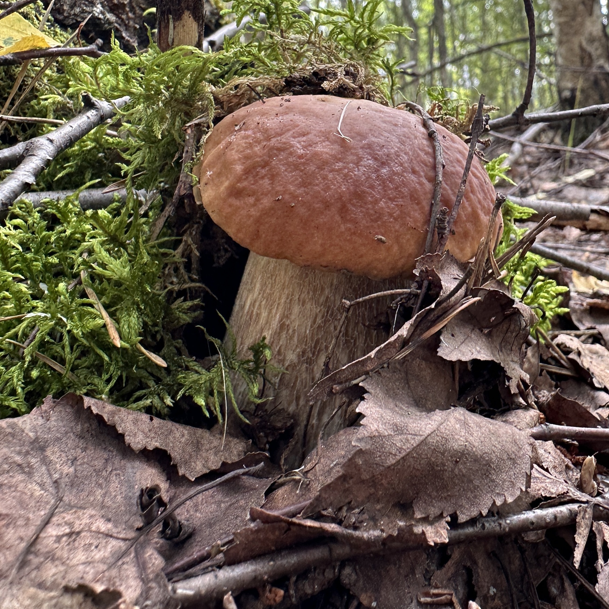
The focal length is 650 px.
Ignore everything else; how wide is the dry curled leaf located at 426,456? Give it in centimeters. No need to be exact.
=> 4
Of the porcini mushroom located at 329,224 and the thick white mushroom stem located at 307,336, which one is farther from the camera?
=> thick white mushroom stem
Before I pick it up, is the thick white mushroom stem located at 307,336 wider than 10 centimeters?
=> No.
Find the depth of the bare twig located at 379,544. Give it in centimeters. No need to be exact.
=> 16
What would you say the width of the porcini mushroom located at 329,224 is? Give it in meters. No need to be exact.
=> 0.09
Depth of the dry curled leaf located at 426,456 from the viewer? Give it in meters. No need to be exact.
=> 0.17
